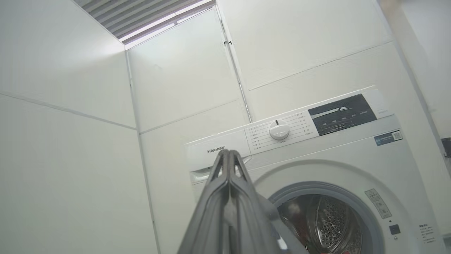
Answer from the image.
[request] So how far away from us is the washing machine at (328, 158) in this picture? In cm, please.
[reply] 38.8
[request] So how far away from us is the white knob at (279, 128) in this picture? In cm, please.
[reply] 41.3
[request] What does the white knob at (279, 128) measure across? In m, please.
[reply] 0.044
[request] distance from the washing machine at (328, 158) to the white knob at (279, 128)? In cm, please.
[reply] 12.5
